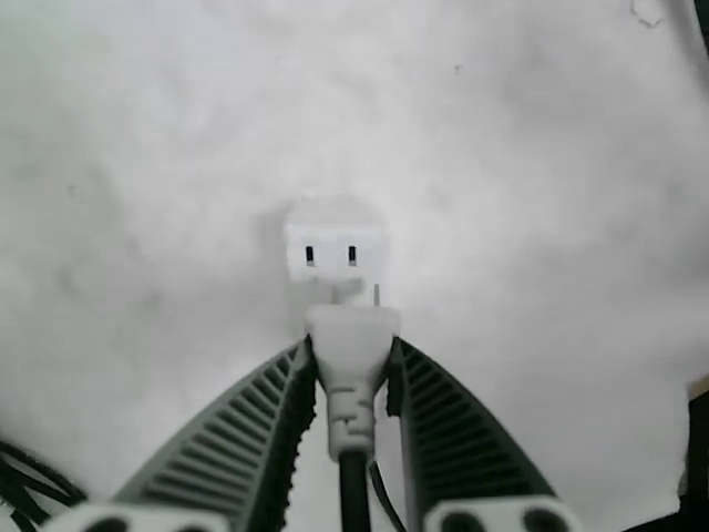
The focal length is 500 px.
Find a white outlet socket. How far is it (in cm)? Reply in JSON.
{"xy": [336, 237], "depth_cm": 16.7}
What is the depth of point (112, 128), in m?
0.151
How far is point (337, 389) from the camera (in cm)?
11.8
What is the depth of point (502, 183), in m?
0.158
